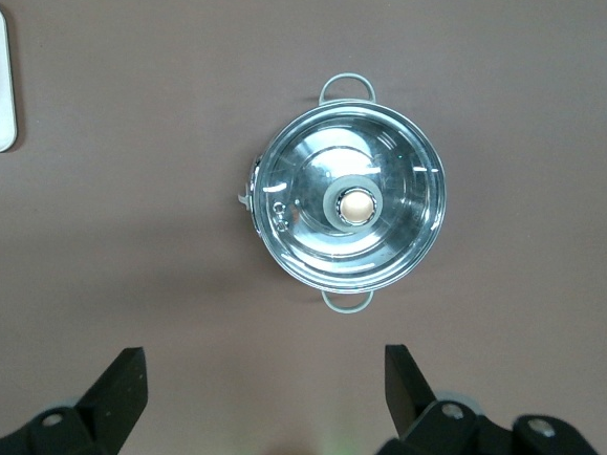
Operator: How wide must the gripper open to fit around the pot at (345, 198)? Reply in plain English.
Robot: The estimated width of the pot at (345, 198) is 25.4 cm.
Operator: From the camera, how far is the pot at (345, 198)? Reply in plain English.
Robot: From the viewpoint of this photo, the pot at (345, 198) is 46.6 cm away.
